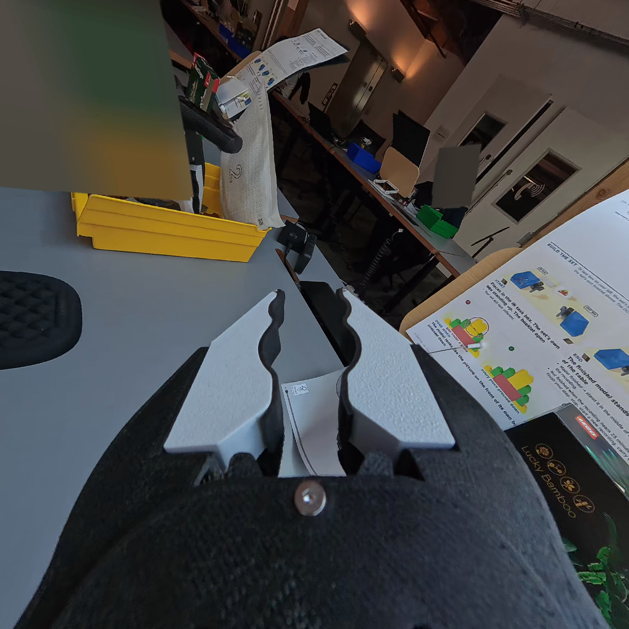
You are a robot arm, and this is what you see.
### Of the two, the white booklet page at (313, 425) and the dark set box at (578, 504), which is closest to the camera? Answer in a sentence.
In the comparison between the white booklet page at (313, 425) and the dark set box at (578, 504), the closer to the camera is the dark set box.

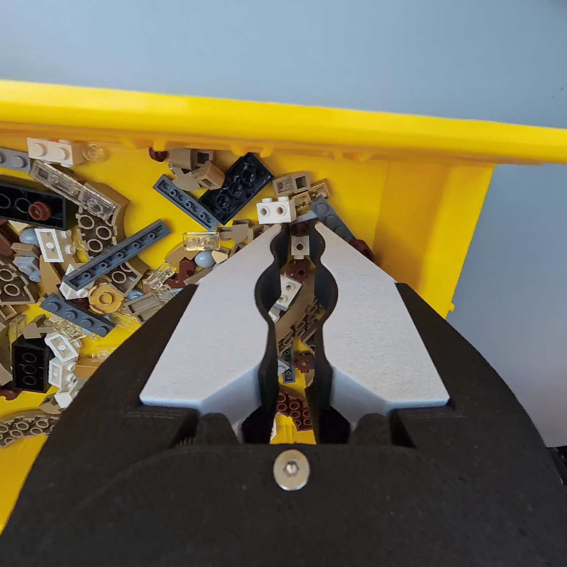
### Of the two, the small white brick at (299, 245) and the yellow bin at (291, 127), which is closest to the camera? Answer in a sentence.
In the comparison between the small white brick at (299, 245) and the yellow bin at (291, 127), the closer to the camera is the yellow bin.

